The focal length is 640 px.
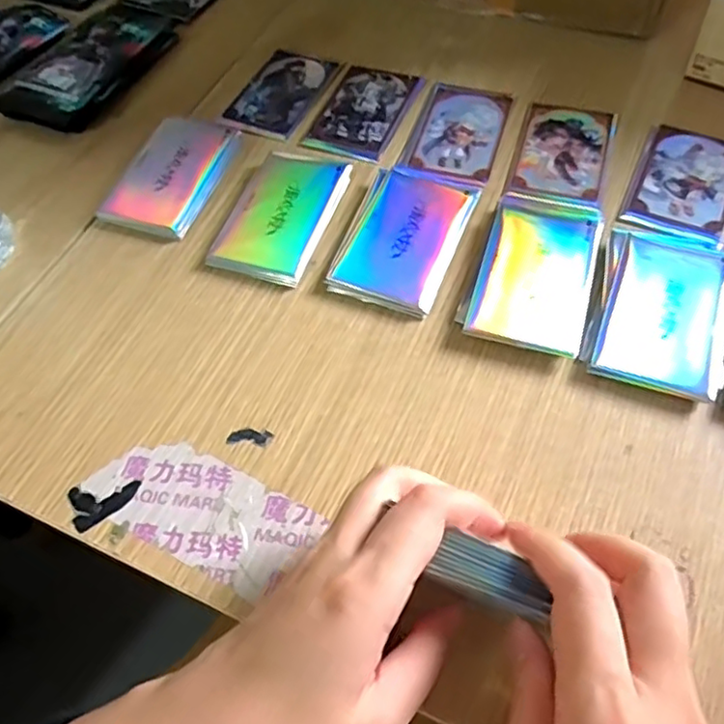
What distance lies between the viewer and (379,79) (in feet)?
1.56

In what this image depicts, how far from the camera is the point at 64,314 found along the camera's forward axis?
0.37 meters

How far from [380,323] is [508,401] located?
8.2 cm

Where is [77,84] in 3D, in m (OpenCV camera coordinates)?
(-0.211, -0.206, 0.475)

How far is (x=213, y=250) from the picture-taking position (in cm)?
39.1

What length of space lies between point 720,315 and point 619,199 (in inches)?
3.92

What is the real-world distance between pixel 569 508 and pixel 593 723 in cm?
12.3

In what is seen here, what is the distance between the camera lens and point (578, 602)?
199 mm

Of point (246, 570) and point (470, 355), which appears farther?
point (470, 355)

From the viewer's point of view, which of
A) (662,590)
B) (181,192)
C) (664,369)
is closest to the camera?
(662,590)

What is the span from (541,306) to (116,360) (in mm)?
236

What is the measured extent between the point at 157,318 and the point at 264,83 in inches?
8.56

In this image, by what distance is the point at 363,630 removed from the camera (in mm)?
204

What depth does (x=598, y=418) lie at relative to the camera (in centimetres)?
31.9

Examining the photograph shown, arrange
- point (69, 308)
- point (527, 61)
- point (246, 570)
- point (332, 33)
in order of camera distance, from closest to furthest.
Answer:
point (246, 570) → point (69, 308) → point (527, 61) → point (332, 33)

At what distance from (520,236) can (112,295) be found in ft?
0.80

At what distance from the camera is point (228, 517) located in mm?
304

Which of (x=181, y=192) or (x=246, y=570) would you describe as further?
(x=181, y=192)

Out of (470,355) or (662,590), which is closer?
(662,590)

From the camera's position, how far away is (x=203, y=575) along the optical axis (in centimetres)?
29.0

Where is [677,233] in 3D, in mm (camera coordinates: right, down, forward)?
(184, -75, 374)

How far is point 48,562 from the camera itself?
101.2cm

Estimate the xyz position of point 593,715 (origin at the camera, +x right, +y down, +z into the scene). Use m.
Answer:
(0.066, 0.101, 0.183)
